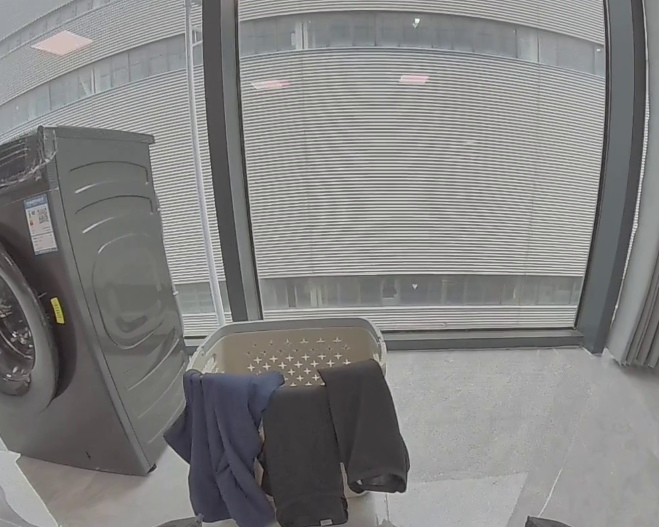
How far off is pixel [354, 420] from whoever took this picture? (Unit: m) Leave out the unit. Answer: 0.535
Pixel [611, 507] — depth? (Unit: m) Leave out the unit. Answer: 0.506
Pixel [352, 209] — depth? (Unit: m) Leave out the unit. Answer: 1.324
Is pixel [381, 77] or pixel [317, 449] the nearer one? Answer: pixel [317, 449]
In this picture, how far from the camera is pixel [440, 373]? (Unit: m) Leave out the unit. Answer: 1.163
